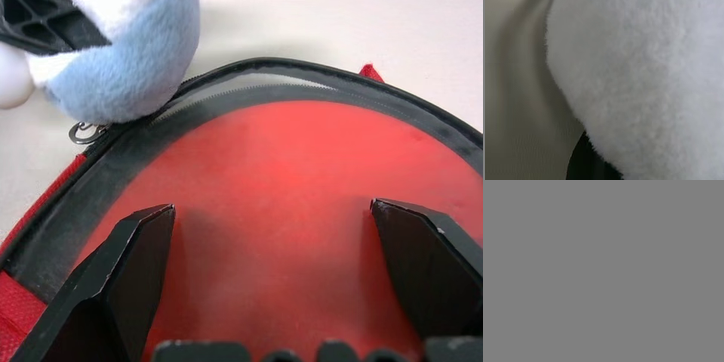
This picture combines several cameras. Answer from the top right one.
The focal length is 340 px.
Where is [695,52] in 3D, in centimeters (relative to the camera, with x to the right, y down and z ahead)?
(1.5, -0.6, 5.7)

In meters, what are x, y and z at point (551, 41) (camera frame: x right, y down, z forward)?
(-0.011, -0.010, 0.073)

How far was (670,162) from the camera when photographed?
5.8 centimetres

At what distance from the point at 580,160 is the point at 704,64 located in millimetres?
31

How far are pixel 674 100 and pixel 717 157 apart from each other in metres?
0.013

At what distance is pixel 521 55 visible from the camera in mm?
147

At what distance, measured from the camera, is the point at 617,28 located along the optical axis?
5.9cm

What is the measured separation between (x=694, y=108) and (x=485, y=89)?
96 millimetres

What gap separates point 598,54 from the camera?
0.061 m

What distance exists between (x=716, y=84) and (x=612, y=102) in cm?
1.8

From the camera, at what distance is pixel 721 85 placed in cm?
5.9

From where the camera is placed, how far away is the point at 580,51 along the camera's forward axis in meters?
0.064

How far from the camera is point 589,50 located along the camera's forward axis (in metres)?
0.063

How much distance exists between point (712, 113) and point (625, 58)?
0.018 metres

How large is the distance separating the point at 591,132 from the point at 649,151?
0.47 inches

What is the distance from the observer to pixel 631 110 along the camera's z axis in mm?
58

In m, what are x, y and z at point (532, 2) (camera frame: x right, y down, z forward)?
(-0.035, -0.043, 0.165)

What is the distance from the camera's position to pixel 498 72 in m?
0.138
